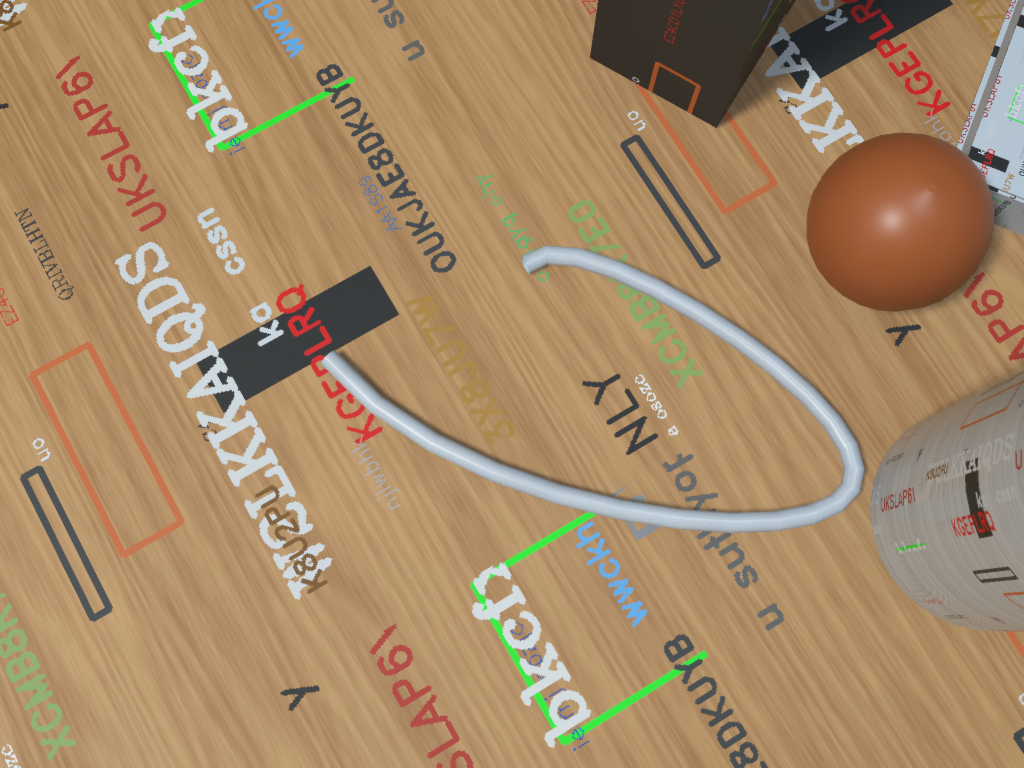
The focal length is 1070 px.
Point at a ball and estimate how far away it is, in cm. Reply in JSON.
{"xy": [900, 221], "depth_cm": 31.8}
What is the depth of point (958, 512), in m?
0.279
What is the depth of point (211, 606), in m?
0.344
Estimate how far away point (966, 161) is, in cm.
32.6
